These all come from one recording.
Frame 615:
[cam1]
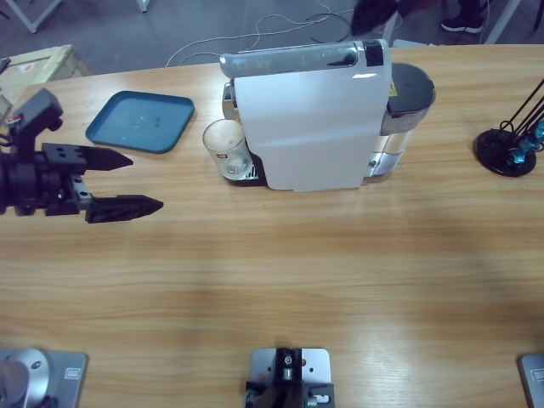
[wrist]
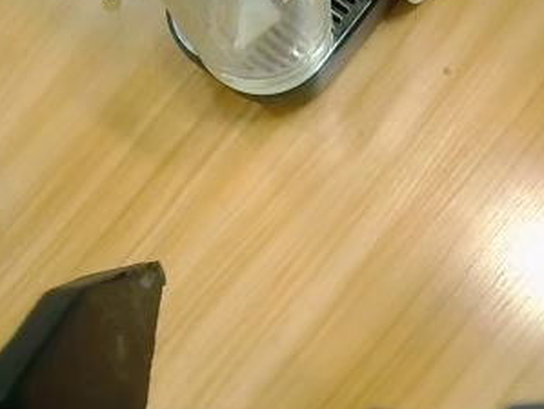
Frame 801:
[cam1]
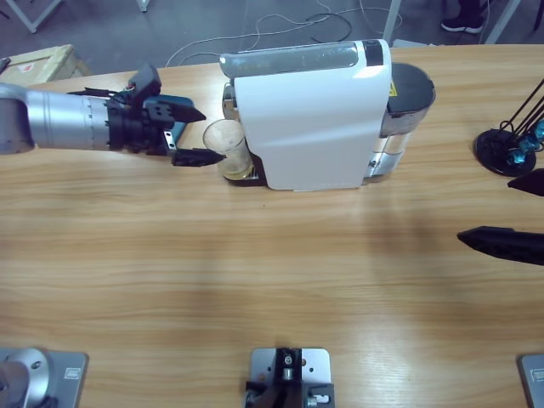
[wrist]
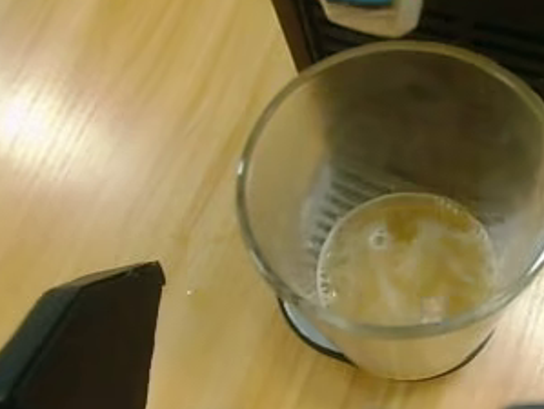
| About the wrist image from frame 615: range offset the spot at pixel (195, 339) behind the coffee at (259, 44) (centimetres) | 3.6 |
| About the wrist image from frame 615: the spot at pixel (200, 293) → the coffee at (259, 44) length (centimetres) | 11.9 |
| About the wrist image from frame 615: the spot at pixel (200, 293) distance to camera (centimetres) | 27.7 |
